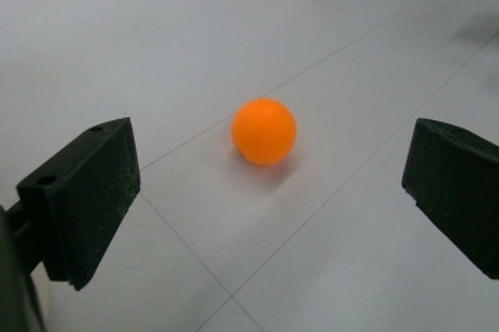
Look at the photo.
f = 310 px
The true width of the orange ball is 1.4 in.
